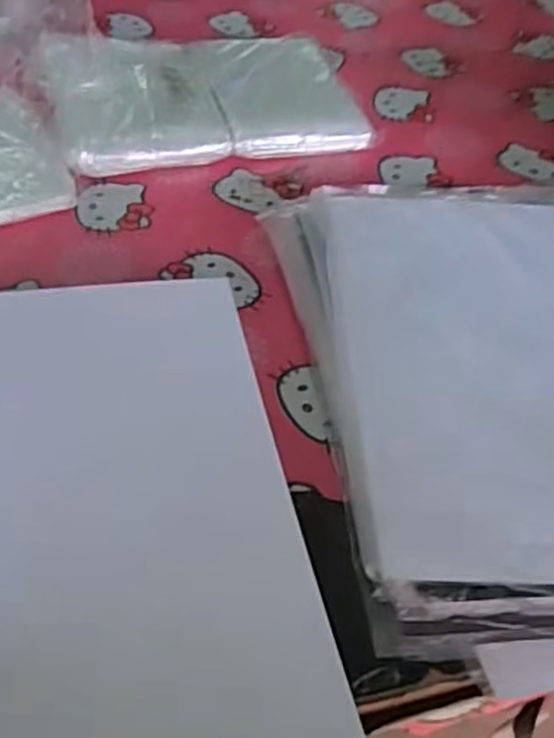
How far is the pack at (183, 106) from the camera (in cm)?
80.8
